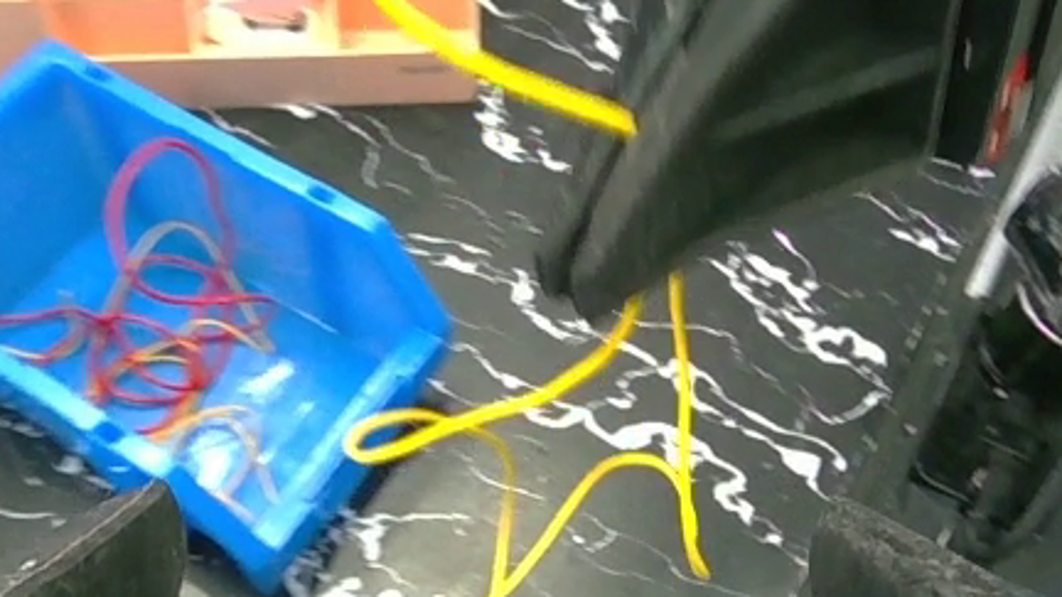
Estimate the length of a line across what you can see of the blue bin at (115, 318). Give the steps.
Real span ~ 15.6 cm
Opposite edges: (45, 428), (232, 136)
Span in pixels = sqrt((232 - 45)**2 + (428 - 136)**2) = 347 px
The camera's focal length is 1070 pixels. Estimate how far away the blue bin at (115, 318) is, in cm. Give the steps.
Depth = focal length * real span / span in pixels = 1070 * 15.6 / 347 = 48.1 cm
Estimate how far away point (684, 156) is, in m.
0.182
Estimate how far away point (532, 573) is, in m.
0.513
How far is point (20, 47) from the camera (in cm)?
59.7
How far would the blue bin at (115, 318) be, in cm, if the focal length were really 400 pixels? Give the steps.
Depth = focal length * real span / span in pixels = 400 * 15.6 / 347 = 18.0 cm
